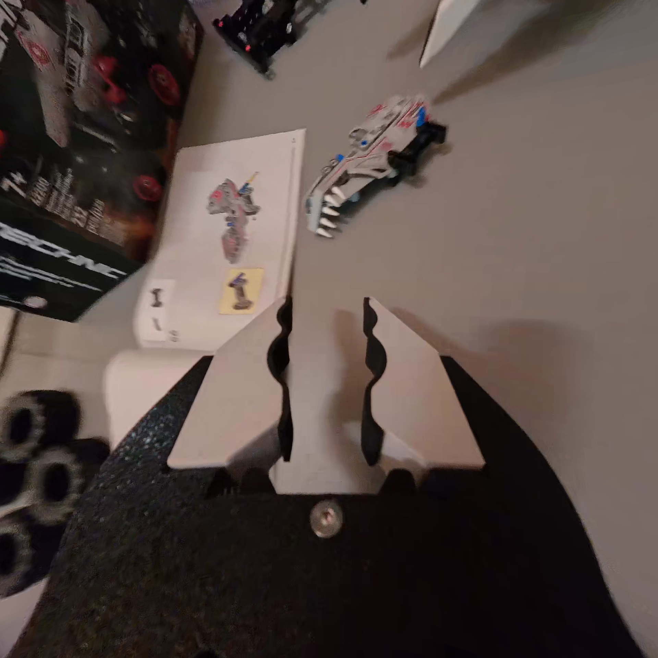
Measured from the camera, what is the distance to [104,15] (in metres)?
0.199

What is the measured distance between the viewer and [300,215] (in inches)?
8.72

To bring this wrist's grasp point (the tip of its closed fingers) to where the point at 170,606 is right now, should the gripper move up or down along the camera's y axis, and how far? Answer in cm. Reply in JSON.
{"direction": "down", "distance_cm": 5.5}

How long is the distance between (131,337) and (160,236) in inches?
3.72

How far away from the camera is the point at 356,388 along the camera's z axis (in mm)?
187

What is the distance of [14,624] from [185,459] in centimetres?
33.2

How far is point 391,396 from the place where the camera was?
80 millimetres

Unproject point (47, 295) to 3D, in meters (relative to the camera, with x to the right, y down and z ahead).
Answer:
(-0.228, -0.027, 0.224)

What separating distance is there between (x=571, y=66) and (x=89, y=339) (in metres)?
0.435

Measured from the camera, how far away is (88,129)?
7.74 inches

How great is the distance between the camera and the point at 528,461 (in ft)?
0.209

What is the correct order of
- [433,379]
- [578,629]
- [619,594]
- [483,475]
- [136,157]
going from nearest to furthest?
[578,629] < [483,475] < [433,379] < [619,594] < [136,157]

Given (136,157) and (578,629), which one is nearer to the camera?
(578,629)

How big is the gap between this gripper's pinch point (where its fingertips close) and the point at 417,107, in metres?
0.163

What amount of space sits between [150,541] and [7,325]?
0.370 metres

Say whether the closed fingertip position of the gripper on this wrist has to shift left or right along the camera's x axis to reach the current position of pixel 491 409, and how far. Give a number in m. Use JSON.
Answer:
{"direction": "right", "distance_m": 0.045}

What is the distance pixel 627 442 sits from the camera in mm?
147

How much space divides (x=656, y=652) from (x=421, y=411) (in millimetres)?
190

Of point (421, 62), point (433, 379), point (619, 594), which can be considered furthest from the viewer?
point (421, 62)

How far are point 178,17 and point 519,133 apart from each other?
320mm

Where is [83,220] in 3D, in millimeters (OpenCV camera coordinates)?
(-178, -79, 200)

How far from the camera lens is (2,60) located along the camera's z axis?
154 millimetres

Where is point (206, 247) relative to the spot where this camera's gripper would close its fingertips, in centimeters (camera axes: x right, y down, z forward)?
(-10.4, -5.5, 8.2)

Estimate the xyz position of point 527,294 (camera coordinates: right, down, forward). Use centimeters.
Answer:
(12.4, -2.1, 17.2)

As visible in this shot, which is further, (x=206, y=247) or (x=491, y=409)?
(x=206, y=247)

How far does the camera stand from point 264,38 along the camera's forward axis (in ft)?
0.814

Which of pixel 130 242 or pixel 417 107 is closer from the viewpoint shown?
pixel 417 107
